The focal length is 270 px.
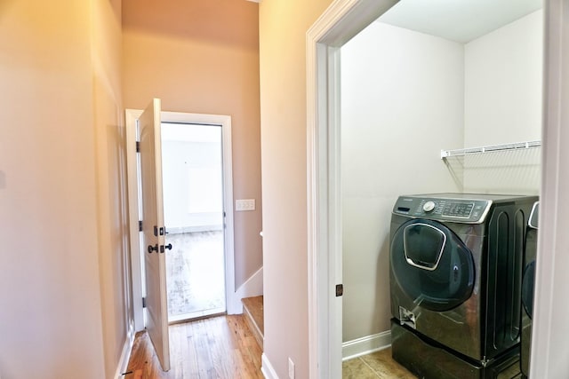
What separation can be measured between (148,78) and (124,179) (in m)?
0.98

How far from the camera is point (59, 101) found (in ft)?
4.92

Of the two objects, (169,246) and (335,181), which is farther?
(169,246)

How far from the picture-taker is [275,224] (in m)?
1.74

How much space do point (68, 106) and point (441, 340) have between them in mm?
2599

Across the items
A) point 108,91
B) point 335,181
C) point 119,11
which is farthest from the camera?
point 119,11

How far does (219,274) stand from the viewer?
4301mm

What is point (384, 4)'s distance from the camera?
92 centimetres

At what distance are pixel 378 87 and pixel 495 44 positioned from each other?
0.99m

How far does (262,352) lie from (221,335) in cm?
51

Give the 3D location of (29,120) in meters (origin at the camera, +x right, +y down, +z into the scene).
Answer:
(-1.38, -0.38, 1.47)

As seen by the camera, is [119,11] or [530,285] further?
[119,11]

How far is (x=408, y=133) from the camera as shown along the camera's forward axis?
2.20 meters

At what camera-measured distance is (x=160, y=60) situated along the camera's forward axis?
8.52 ft

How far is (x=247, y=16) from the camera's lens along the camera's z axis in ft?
9.43

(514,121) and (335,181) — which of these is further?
(514,121)

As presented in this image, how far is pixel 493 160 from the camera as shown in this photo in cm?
212

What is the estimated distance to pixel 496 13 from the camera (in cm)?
193

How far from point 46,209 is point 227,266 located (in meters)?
1.71

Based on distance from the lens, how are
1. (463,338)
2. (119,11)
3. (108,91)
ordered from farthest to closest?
(119,11) > (108,91) > (463,338)

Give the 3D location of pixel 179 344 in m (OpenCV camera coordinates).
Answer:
(-0.92, 1.36, 2.36)

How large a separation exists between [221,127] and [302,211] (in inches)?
72.6

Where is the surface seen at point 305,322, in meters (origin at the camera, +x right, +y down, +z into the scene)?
(0.10, 0.67, 1.36)
